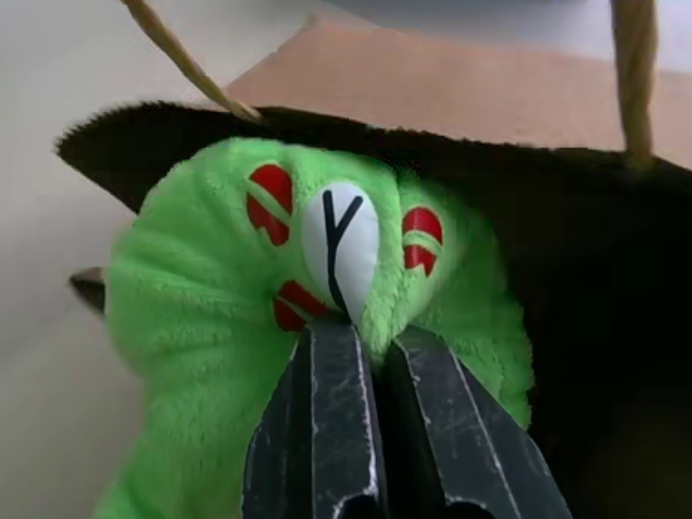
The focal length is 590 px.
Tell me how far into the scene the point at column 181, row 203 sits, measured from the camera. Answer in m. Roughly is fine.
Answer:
Its depth is about 0.11 m.
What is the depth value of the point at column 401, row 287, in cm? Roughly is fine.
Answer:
The camera is 9 cm from the point at column 401, row 287.
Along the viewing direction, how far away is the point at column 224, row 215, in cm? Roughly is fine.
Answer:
About 11 cm.
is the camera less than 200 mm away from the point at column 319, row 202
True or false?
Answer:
true
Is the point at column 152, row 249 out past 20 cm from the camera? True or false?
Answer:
false
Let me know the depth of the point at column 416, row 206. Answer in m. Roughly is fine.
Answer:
Close to 0.10 m.
